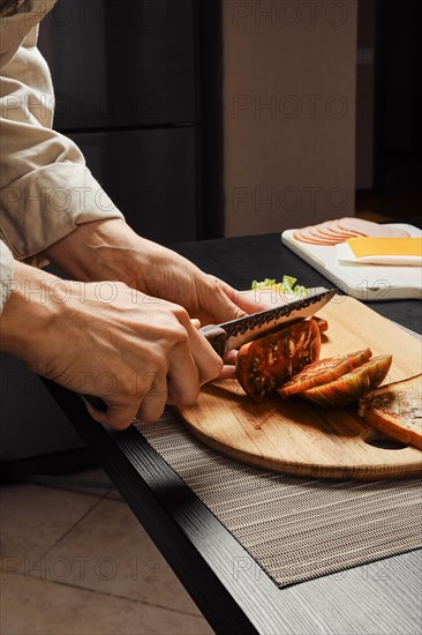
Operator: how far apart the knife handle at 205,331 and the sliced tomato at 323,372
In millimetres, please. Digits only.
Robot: 106
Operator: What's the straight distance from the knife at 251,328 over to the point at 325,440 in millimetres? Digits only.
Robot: 141
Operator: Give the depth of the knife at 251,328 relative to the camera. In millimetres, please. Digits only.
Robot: 1146
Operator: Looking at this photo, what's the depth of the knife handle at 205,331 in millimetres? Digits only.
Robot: 1118
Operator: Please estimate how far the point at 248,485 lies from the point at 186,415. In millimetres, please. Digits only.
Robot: 107
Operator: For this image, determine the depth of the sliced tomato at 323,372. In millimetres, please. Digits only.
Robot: 1097
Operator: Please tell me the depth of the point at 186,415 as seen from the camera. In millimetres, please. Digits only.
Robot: 1093
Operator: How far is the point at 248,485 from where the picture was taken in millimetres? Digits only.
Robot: 1012
